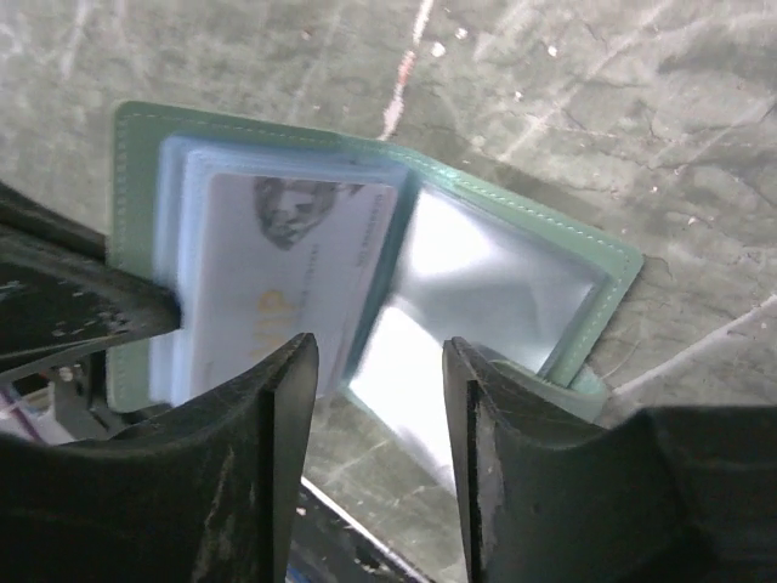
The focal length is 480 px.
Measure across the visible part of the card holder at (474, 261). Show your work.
Actual span ≈ 14.9 cm
Edge pixels: (108, 256), (640, 256)
Span in pixels = 640 − 108 = 532 px
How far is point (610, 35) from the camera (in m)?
0.127
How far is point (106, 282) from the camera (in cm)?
12.7
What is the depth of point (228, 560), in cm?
7.5
